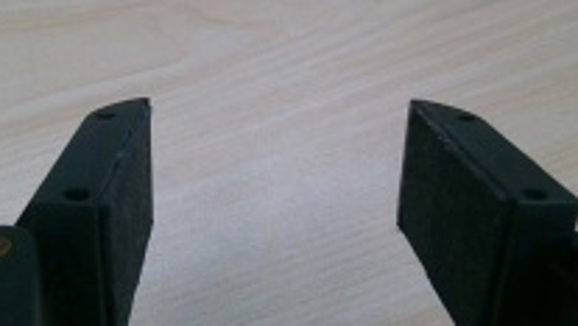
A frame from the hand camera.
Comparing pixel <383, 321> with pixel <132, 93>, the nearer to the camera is pixel <383, 321>.
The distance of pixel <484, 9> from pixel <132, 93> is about 12.2 centimeters.
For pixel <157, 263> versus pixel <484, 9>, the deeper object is pixel <484, 9>.
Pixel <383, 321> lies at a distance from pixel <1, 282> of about 10.3 centimeters.
